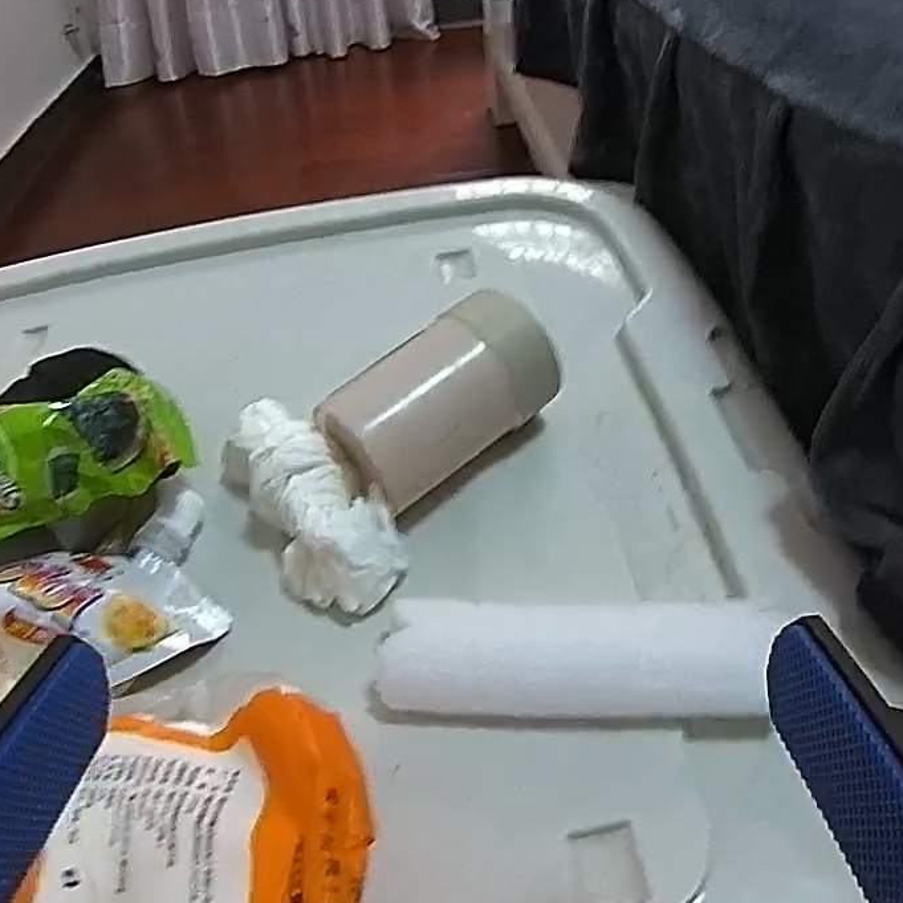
Can you see a white foam roll? Return a boolean.
Answer: true
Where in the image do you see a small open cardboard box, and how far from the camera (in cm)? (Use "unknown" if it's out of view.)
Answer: unknown
Where in the image do you see a crumpled tissue, and how far from the camera (in cm)? (Use "unknown" if it's out of view.)
Answer: (325, 515), 25 centimetres
beige cup visible? Return a boolean.
Answer: true
